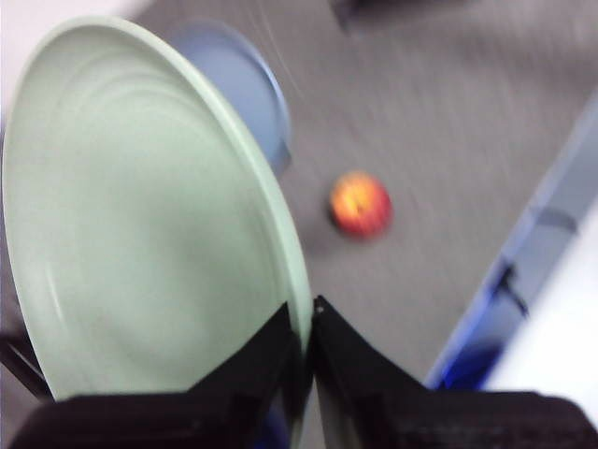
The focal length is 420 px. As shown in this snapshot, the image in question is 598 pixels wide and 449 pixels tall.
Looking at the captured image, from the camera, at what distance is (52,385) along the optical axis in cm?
21.6

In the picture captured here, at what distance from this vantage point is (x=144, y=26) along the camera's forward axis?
2.614 ft

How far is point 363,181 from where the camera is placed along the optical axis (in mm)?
519

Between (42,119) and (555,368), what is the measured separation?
50.0 centimetres

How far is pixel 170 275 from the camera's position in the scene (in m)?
0.187

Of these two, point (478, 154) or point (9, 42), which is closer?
point (478, 154)

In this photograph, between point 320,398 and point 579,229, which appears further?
point 579,229

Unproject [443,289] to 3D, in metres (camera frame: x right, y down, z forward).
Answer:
(0.162, 0.076, 0.501)

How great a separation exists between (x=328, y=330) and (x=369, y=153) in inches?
20.14

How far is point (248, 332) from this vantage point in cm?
16.4

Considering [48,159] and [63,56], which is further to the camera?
[48,159]

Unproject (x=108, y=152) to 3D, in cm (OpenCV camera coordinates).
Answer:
(-8.8, -3.3, 19.0)

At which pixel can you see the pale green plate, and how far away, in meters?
(141,225), 0.191 meters

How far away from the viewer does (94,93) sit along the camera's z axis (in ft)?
0.595

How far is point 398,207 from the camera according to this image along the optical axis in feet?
1.820

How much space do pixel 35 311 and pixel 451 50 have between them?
63.7cm

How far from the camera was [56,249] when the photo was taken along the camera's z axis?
0.733 ft

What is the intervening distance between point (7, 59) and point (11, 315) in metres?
0.408
